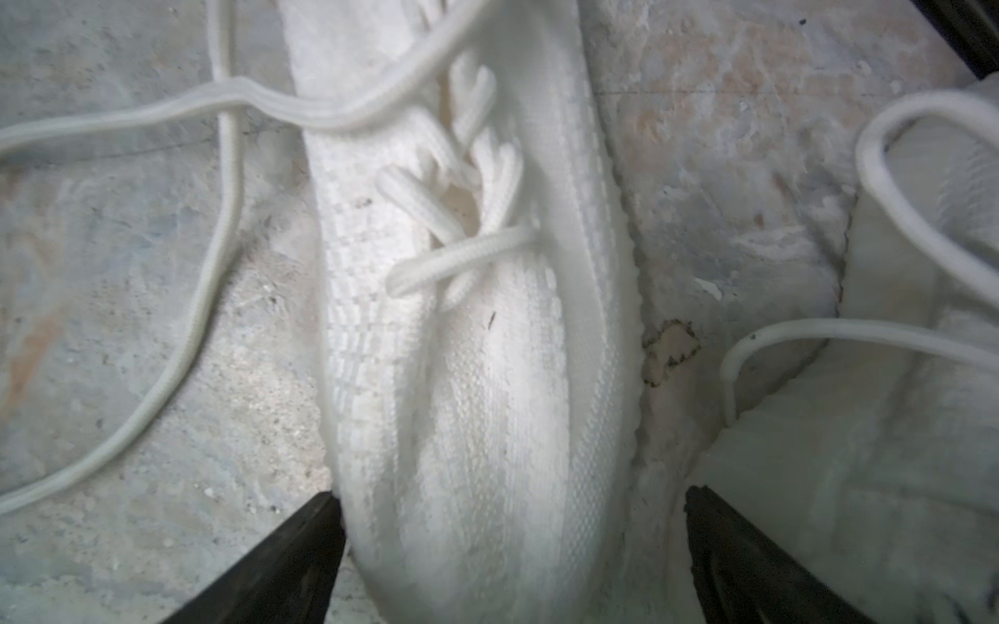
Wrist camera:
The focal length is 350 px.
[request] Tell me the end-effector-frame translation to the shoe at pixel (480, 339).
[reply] Left: 0.7 cm / up: 4.4 cm / forward: 1.0 cm
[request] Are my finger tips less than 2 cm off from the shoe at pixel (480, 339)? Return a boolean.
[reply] False
